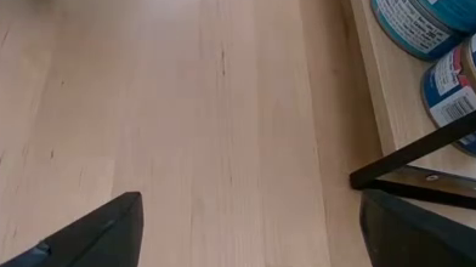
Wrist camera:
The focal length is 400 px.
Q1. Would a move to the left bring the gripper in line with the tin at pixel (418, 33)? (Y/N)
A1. N

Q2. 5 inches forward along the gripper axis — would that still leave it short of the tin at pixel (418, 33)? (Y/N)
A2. Y

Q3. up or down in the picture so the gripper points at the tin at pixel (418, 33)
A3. up

